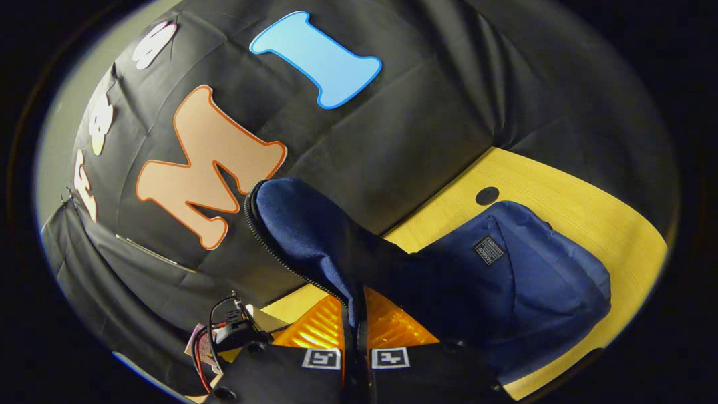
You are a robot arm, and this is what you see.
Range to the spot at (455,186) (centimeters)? 48.6 centimeters.
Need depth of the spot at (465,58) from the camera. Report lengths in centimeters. 34.6 centimeters.
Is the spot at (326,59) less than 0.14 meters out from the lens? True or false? False.
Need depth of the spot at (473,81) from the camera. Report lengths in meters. 0.378 meters.
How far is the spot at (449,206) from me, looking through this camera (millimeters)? 453 millimeters.
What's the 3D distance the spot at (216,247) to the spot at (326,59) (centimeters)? 58.3 centimeters.
